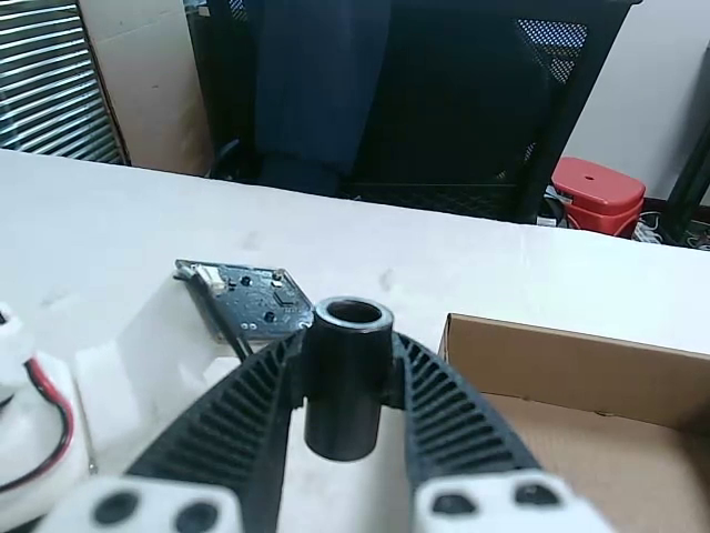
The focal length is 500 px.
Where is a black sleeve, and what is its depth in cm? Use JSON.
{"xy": [346, 376], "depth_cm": 11.8}
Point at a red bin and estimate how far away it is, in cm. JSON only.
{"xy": [596, 197], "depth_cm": 181.1}
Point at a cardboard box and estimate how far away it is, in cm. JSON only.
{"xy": [577, 389], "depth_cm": 29.5}
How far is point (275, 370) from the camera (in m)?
0.11
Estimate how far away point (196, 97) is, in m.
1.65
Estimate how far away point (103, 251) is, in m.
0.39
